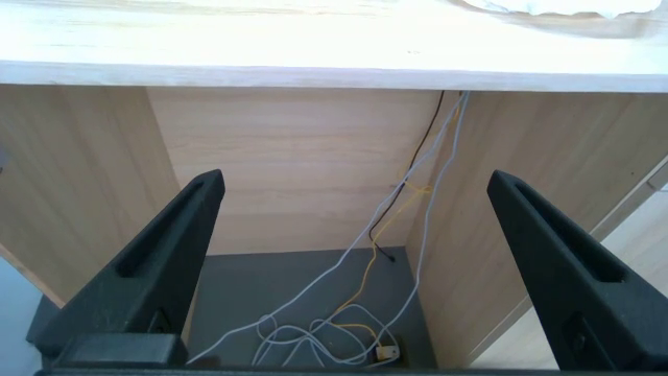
Input: distance the spot at 599,21 and the spot at 312,288
Answer in cm. A rough figure will do. Spell it out.
Output: one hundred one centimetres
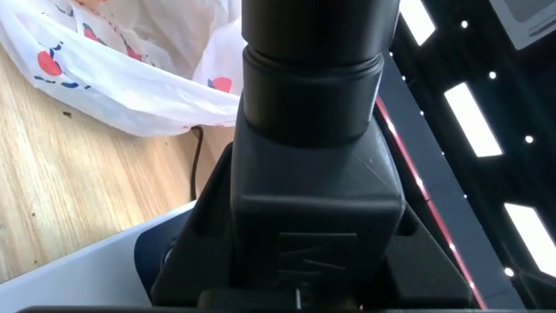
Input: distance the spot at 14,145 and the spot at 94,177
Answer in cm. A rough figure will do. Spell it out.
Output: five centimetres
